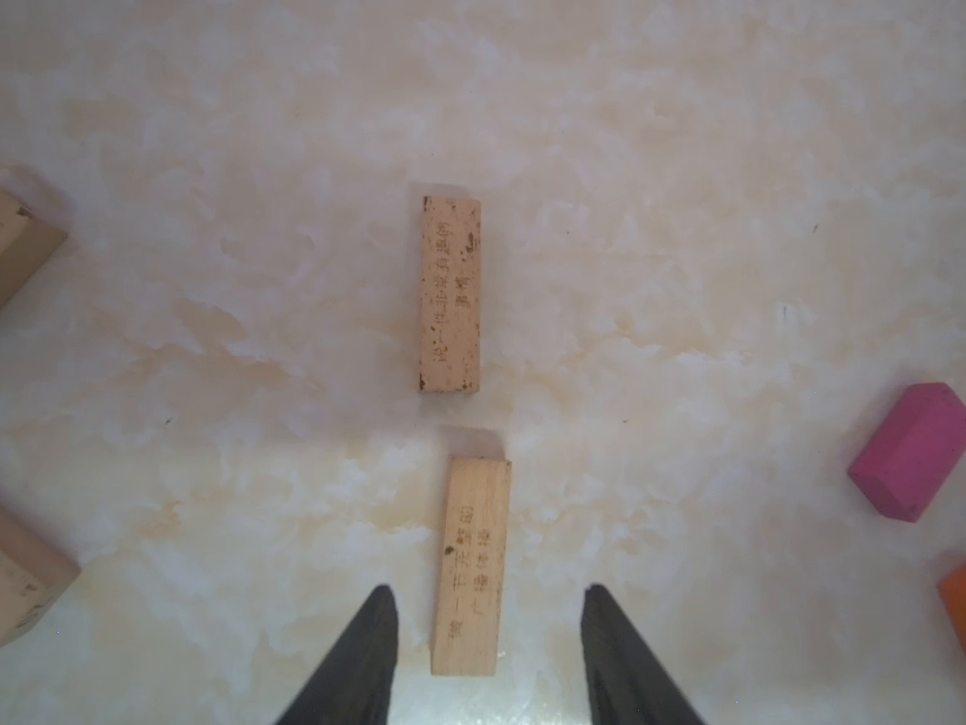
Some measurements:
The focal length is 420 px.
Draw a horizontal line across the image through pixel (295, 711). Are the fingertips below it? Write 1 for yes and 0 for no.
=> 0
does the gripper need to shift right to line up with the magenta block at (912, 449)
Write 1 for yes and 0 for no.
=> 1
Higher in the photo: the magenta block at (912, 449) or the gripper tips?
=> The magenta block at (912, 449)
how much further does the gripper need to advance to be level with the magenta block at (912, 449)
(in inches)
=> Approximately 3.7in
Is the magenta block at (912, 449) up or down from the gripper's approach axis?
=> Down
